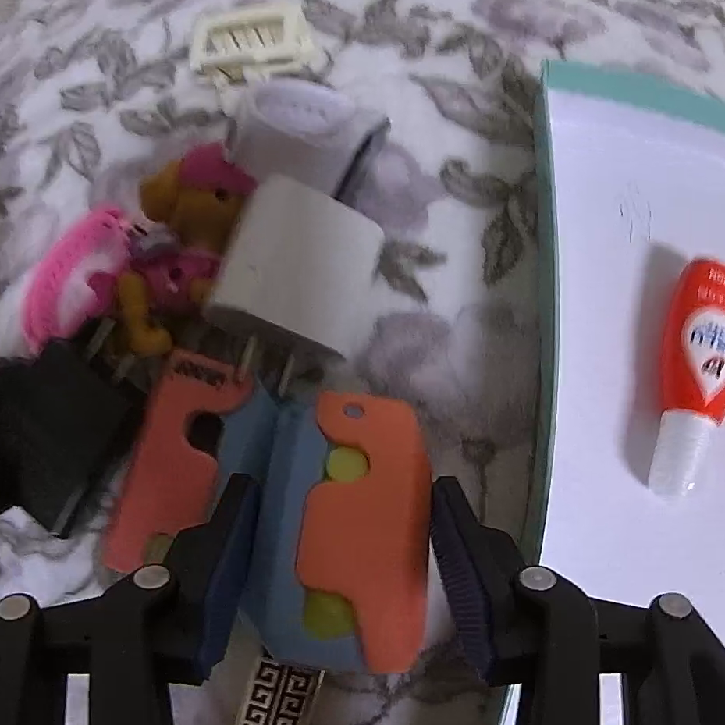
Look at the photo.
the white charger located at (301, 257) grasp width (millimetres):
40
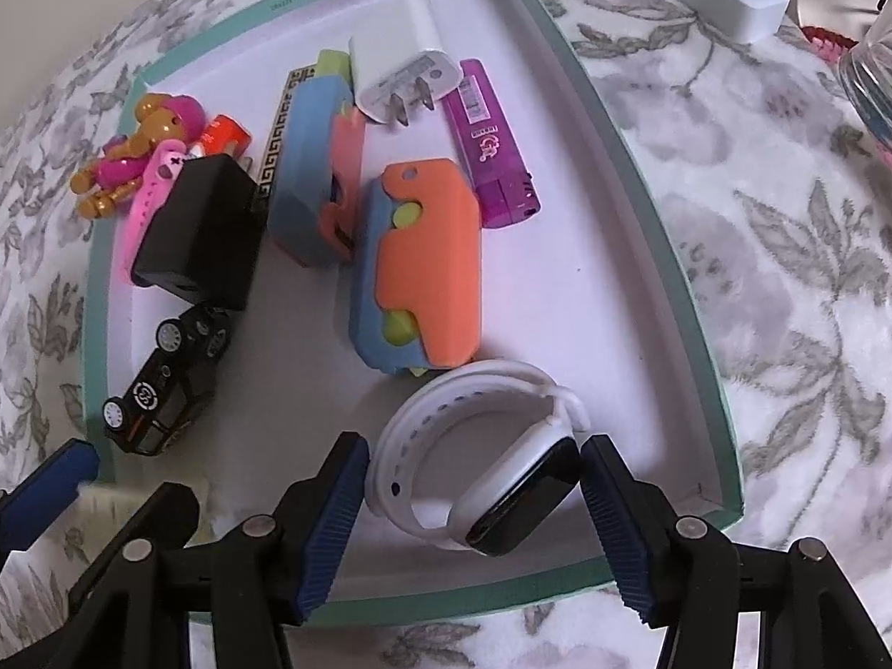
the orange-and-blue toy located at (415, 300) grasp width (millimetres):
40
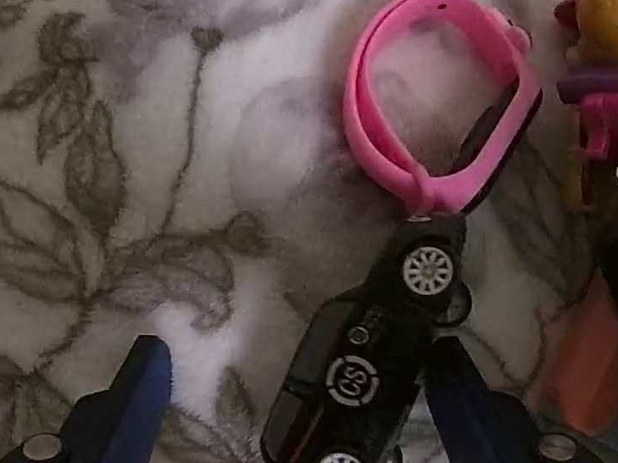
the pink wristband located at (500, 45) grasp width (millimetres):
46
